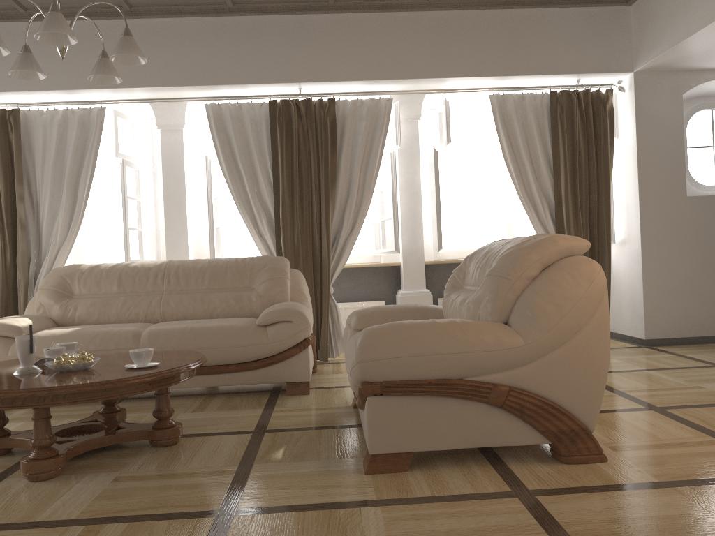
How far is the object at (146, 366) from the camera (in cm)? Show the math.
Edges: (124, 367), (159, 364)
Real size: about 15.5 cm
Apparent size = sqrt((159 - 124)^2 + (367 - 364)^2) = 35 px
Focal length: about 620 px
Distance from the camera = focal length * real size / apparent size = 620 * 15.5 / 35 = 274.6 cm
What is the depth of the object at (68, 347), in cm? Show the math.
Edges: (55, 346), (82, 346)
Real size: about 13.6 cm
Apparent size = 82 - 55 = 27 px
Distance from the camera = focal length * real size / apparent size = 620 * 13.6 / 27 = 312.3 cm
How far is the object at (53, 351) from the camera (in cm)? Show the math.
Edges: (36, 363), (65, 345)
Real size: about 16.0 cm
Apparent size = sqrt((65 - 36)^2 + (363 - 345)^2) = 34 px
Distance from the camera = focal length * real size / apparent size = 620 * 16.0 / 34 = 291.8 cm
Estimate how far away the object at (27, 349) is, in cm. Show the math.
Edges: (29, 324), (29, 375)
Real size: about 22.3 cm
Apparent size = 375 - 324 = 51 px
Distance from the camera = focal length * real size / apparent size = 620 * 22.3 / 51 = 271.1 cm
